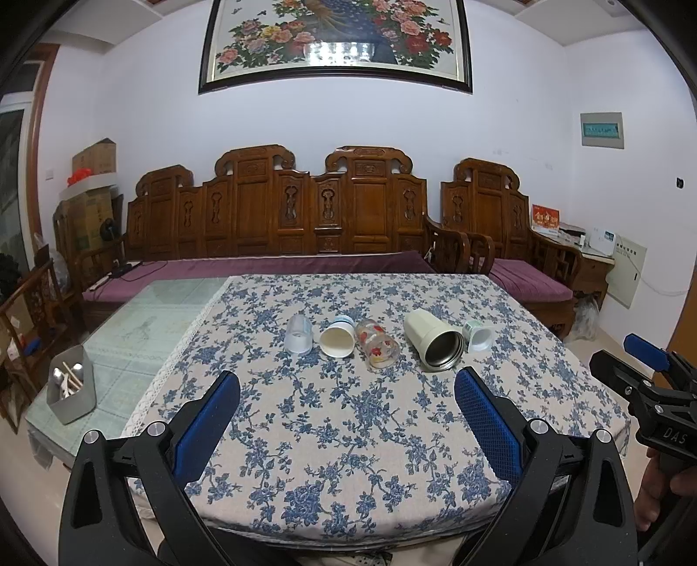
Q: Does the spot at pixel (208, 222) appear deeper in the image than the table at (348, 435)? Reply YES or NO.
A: YES.
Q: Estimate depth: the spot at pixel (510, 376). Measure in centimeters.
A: It's 46.4 cm away.
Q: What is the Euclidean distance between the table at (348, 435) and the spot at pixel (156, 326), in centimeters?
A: Best guess: 60.5 cm.
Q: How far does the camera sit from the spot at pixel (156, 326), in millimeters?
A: It's roughly 609 mm from the lens.
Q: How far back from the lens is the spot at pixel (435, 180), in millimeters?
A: The depth is 1523 mm.
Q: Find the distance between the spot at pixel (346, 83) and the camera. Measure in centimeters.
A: I'd estimate 126.6 cm.
